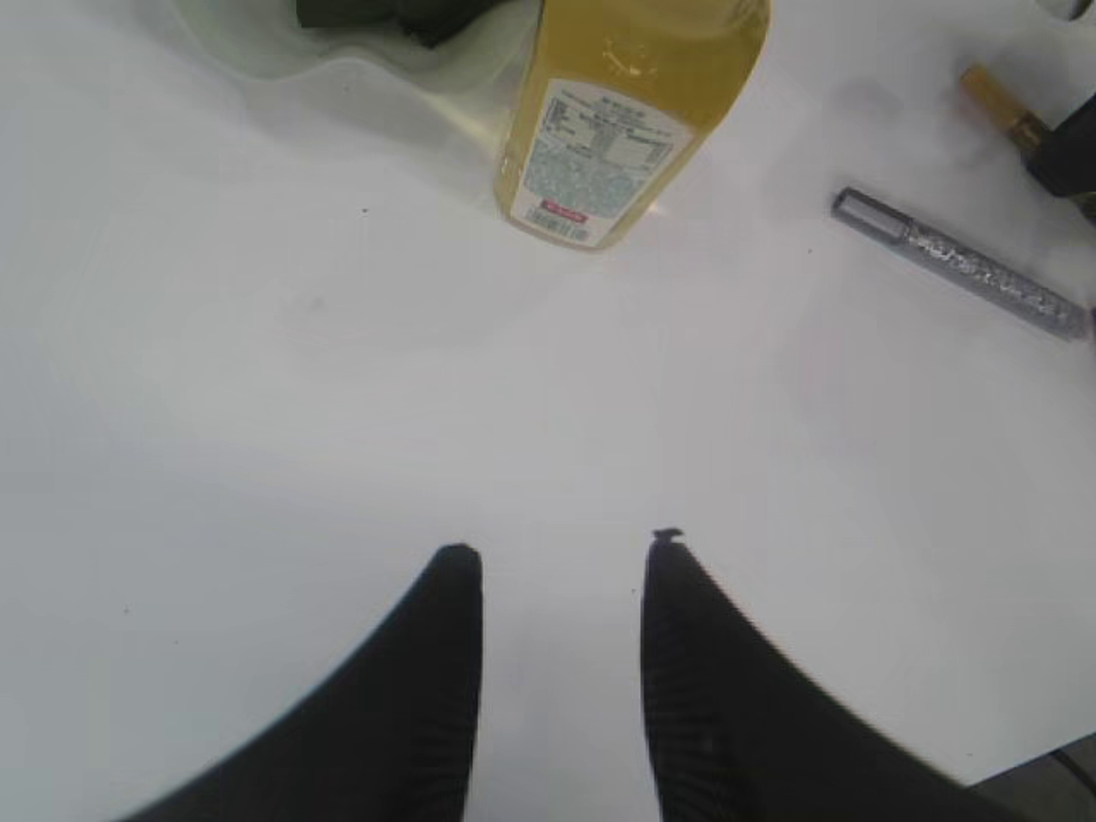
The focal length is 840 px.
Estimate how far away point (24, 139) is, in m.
0.31
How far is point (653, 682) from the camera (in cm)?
11.0
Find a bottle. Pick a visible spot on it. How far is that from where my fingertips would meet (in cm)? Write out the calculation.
Where the fingertips would meet: at (564, 605), depth ≈ 12.0 cm
Bottle: at (634, 81), depth ≈ 22.1 cm
Ahead = object depth − fingertip depth = 22.1 − 12.0 = 10.1 cm
Right of the fingertips ≈ 2.0 cm
Down from the fingertips ≈ -11.1 cm
Distance = √(ahead² + right² + down²) = √(10.1² + 2.0² + (-11.1)²) = 15.1 cm
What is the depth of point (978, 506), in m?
0.37
